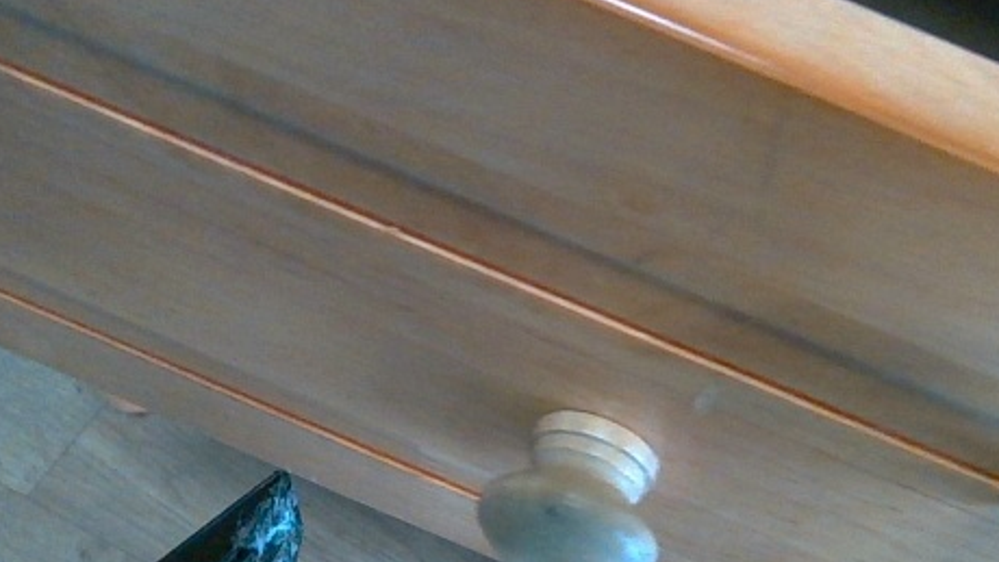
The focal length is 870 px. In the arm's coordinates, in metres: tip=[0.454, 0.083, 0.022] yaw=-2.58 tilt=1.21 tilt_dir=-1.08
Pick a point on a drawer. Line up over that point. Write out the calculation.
Drawer: pixel (591, 202)
Spot straight below the gripper: (638, 493)
Gap right in the image ≈ -0.014 m
Gap up in the image ≈ 0.009 m
Image right, in the arm's axes = (cos(yaw), sin(yaw)) = (cos(-2.58), sin(-2.58)) = (-0.846, -0.533)
Image up, in the arm's axes = (-sin(yaw), cos(yaw)) = (0.533, -0.846)
Move = gap right × image right + gap up × image up = -0.014 × (-0.846, -0.533) + 0.009 × (0.533, -0.846) = (0.017, 0.000) m
Target = tip + move = (0.454, 0.083) + (0.017, 0.000) = (0.471, 0.083) m
Distance to move = √(0.017² + 0.000²) = 0.017 m
Lined up already (within 0.02 m)? 0.017 < 0.02, so yes
